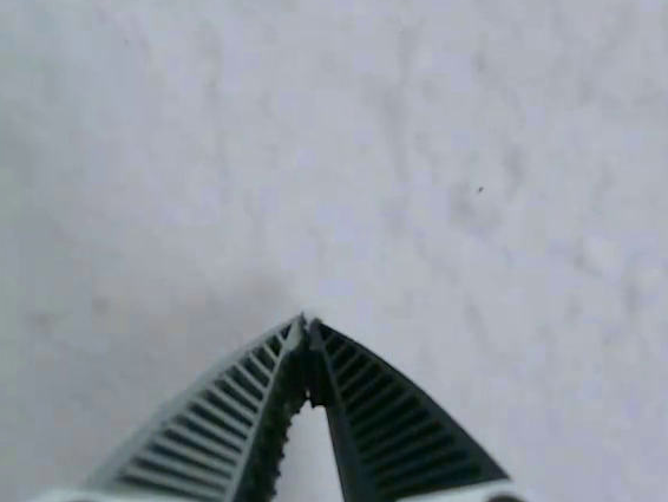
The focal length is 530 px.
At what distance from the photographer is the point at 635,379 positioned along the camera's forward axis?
0.13 metres

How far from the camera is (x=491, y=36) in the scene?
5.52 inches

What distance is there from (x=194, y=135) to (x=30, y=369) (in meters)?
0.07

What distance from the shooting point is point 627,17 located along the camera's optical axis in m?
0.14

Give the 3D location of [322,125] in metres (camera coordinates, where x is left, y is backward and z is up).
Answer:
(0.003, -0.140, 0.033)

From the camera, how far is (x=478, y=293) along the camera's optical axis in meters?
0.13

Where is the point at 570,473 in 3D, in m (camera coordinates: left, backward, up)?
(-0.056, -0.127, -0.052)

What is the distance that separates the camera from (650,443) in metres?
0.13

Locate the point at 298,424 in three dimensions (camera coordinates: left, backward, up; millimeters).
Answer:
(9, -131, -42)

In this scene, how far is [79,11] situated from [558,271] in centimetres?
14.6

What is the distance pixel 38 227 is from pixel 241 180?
5.5 cm

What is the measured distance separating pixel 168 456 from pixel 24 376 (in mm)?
75

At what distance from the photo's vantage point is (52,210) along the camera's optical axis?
0.14 metres

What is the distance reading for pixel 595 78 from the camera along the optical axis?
0.14 m

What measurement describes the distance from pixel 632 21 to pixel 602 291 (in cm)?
7.1

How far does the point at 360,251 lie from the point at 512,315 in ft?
0.13

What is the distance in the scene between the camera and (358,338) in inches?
5.28

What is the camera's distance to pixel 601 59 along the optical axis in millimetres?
138
